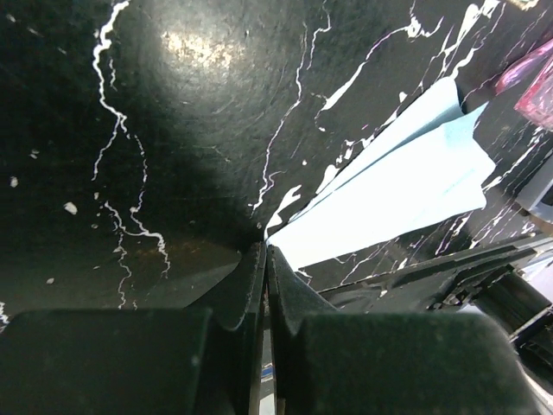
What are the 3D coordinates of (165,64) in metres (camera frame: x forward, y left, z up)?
(0.082, 0.025, 0.035)

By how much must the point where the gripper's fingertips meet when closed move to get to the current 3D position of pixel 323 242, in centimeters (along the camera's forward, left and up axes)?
(2.1, -2.9, 0.2)

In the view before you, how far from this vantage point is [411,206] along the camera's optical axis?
0.611 ft

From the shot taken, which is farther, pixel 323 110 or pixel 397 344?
pixel 323 110

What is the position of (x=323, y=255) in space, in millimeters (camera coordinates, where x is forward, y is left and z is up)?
(181, -29, -24)

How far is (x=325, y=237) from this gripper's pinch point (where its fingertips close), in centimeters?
3.5

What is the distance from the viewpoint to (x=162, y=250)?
0.403ft

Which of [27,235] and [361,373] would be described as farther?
[27,235]

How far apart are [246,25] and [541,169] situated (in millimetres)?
275

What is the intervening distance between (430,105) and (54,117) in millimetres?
136

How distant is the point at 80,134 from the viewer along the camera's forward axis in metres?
0.083

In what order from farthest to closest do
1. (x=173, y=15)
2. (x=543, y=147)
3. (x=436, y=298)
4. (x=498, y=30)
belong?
1. (x=436, y=298)
2. (x=543, y=147)
3. (x=498, y=30)
4. (x=173, y=15)

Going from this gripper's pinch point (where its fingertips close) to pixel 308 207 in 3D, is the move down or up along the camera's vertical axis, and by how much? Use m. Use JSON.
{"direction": "up", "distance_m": 0.020}

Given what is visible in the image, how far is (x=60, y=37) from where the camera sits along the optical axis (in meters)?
0.068

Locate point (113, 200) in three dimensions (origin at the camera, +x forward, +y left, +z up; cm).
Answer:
(10.0, 4.6, 0.3)

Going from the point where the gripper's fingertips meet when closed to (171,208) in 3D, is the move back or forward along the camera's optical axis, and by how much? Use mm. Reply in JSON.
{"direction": "back", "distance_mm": 37}

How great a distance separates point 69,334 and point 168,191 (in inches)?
3.08

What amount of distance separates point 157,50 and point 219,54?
16mm

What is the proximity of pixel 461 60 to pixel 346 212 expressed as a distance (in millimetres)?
78

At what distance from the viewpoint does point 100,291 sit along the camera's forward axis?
12.1 centimetres

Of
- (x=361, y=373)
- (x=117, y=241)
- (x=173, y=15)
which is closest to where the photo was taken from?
(x=361, y=373)

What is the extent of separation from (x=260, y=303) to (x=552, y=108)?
165mm

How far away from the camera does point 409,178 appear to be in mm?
168

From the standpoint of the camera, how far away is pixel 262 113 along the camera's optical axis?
0.343 feet

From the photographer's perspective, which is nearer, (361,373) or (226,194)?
(361,373)

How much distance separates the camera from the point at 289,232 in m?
0.151

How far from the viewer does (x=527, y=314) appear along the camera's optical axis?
0.370 m
